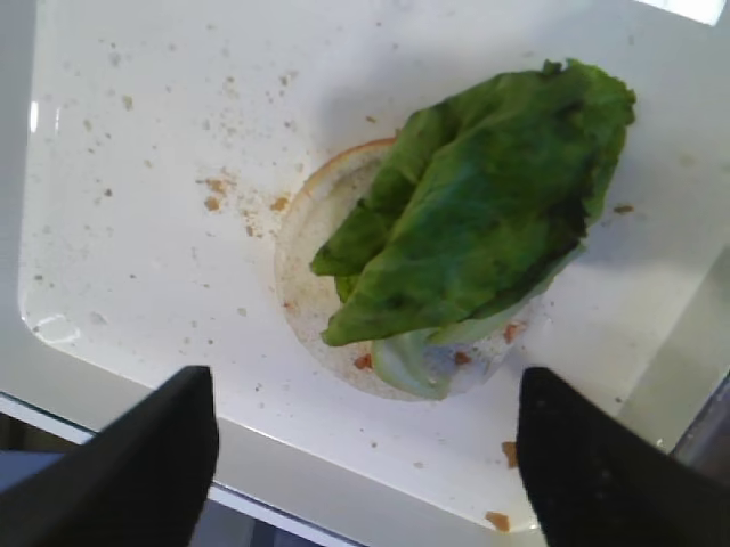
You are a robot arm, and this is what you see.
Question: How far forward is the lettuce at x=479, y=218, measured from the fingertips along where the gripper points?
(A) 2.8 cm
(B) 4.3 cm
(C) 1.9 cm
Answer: B

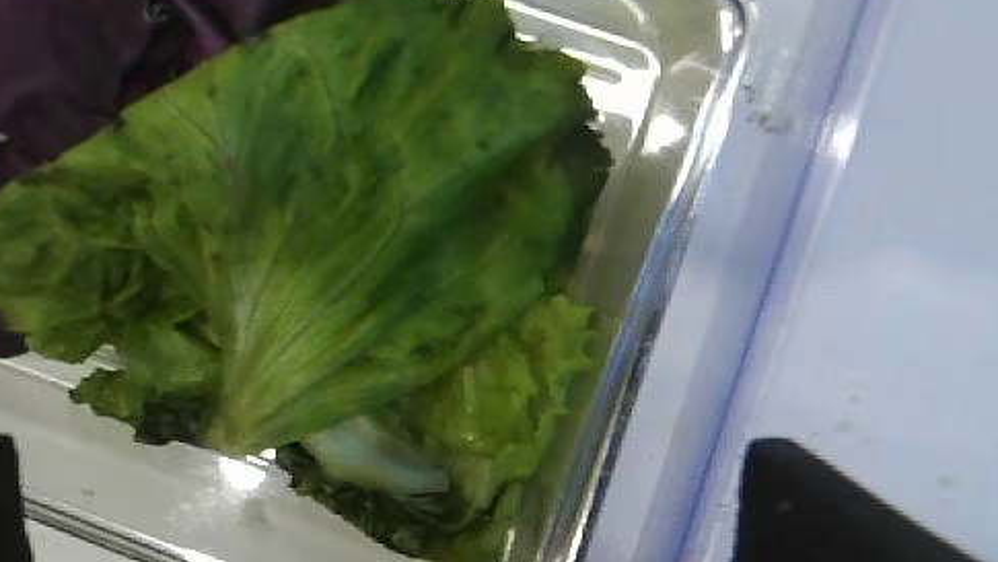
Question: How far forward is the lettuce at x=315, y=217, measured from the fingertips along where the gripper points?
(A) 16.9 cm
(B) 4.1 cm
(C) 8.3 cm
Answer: C

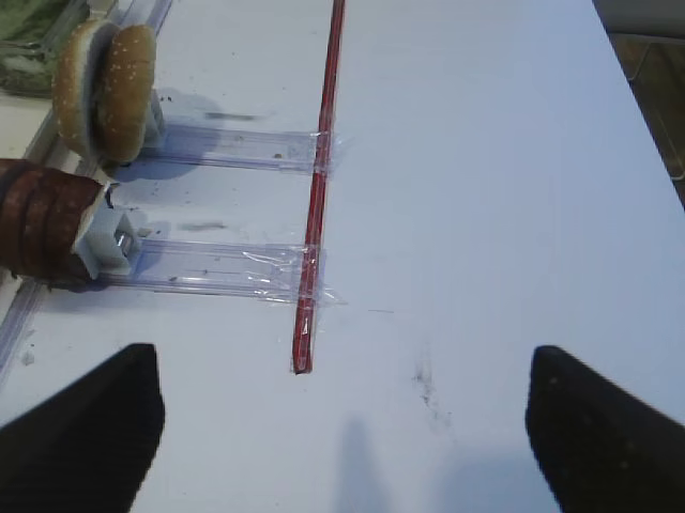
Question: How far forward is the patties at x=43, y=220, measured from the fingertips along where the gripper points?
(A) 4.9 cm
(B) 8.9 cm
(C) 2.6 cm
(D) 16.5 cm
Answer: D

